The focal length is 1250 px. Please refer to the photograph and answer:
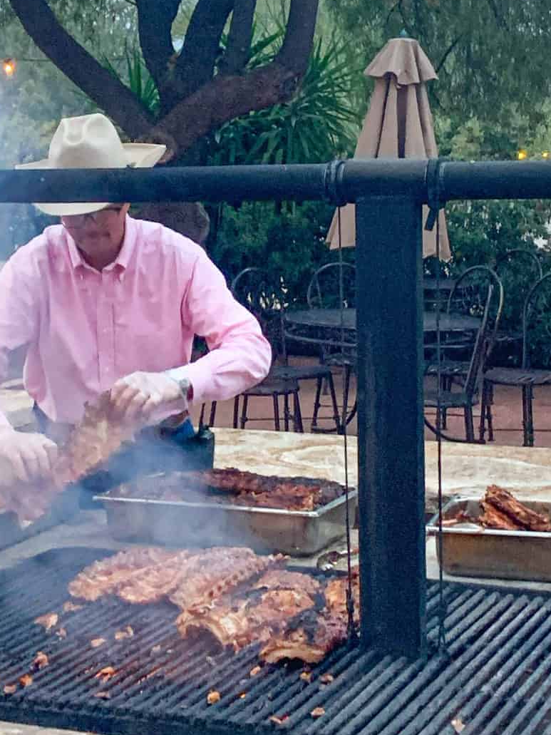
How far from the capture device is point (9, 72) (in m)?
22.7

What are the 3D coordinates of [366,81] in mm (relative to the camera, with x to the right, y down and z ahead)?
(1098, -3439, 14932)

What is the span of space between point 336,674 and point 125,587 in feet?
1.92

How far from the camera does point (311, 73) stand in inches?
502

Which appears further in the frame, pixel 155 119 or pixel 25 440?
pixel 155 119

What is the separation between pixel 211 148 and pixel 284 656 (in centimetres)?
1108

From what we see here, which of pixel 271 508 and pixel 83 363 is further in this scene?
pixel 83 363

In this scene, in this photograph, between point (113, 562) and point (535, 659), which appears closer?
point (535, 659)

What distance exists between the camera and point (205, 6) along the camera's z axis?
11438mm

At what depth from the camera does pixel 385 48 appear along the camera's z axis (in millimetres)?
8210

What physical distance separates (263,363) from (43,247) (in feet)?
2.71

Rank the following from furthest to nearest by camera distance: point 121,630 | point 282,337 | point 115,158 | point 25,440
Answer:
point 282,337, point 115,158, point 25,440, point 121,630

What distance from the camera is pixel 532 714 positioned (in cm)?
187

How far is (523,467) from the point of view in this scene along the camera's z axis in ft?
11.4

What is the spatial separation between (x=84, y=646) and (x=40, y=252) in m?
2.03

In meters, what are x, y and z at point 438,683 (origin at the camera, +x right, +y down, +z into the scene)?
(0.26, 0.51, 2.01)

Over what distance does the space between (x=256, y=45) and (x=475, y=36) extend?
248 cm

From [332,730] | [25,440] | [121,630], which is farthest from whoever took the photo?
[25,440]

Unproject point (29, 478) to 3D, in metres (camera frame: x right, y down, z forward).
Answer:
(-0.53, 0.24, 2.66)

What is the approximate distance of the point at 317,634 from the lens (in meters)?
2.14

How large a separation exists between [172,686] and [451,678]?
0.45 m

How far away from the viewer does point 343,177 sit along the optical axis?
80.3 inches

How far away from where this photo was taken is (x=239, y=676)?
2.06 meters
